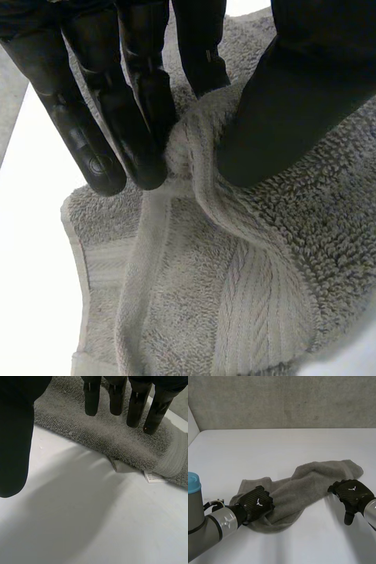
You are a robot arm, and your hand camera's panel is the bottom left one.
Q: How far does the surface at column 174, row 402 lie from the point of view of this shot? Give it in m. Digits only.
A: 0.621
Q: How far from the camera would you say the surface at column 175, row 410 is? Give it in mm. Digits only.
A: 628
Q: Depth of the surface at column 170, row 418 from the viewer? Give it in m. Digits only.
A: 0.583
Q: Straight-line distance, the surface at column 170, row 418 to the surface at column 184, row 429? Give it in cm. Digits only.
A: 6.5
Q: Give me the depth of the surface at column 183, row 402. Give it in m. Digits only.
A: 0.606
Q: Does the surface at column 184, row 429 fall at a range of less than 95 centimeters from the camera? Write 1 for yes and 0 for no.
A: 1
